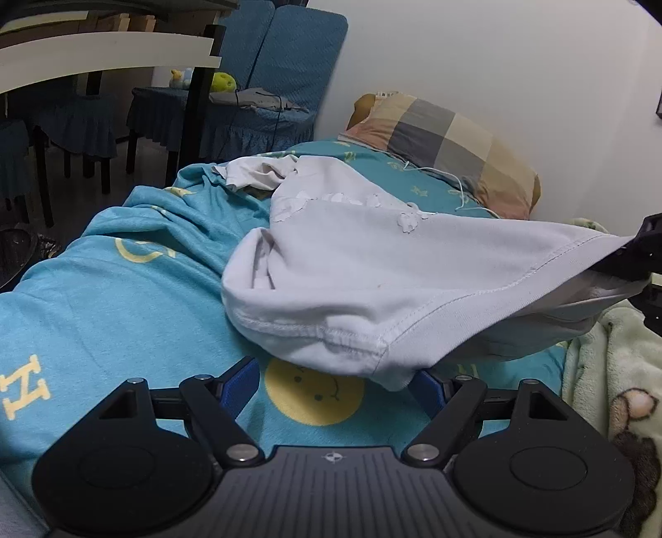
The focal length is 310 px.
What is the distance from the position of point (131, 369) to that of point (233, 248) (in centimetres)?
15.7

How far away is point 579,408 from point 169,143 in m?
1.416

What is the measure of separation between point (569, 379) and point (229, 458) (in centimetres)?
45.3

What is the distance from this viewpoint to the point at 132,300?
21.9 centimetres

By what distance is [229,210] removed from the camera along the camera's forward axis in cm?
35.7

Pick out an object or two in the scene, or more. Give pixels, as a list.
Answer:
- white shirt (372, 286)

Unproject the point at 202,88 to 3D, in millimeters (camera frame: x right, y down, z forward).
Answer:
(-368, -558, 673)

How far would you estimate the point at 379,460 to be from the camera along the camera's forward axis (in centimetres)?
5.7

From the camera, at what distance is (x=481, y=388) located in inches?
3.47

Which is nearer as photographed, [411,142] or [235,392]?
[235,392]

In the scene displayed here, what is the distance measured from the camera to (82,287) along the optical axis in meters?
0.208

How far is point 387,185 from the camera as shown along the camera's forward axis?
0.681m

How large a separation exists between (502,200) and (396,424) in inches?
38.37

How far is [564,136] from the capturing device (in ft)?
3.139

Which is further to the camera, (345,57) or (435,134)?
(345,57)

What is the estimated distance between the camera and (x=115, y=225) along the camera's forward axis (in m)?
0.277

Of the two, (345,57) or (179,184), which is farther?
(345,57)

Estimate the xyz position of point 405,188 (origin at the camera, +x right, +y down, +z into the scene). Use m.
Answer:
(0.175, -0.244, 0.709)
